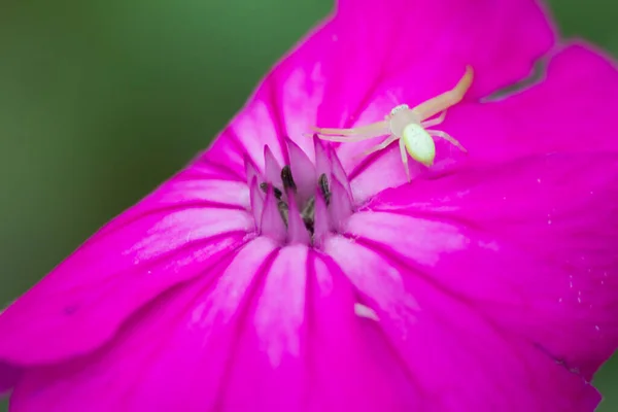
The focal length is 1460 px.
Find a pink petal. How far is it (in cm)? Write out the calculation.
Location: (449, 331)
Endpoints: (332, 238), (591, 409)
Apparent size = sqrt((591 - 332)**2 + (409 - 238)**2) = 310 px
Physical size ~ 1.6 cm
Distance = focal length * physical size / apparent size = 1460 * 1.6 / 310 = 7.5 cm
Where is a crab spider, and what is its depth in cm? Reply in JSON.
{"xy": [409, 126], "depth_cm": 8.2}
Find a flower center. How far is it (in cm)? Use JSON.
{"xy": [300, 195], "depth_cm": 8.7}
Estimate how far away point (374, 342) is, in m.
0.075
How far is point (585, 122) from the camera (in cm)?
8.4
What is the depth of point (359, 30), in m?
0.092
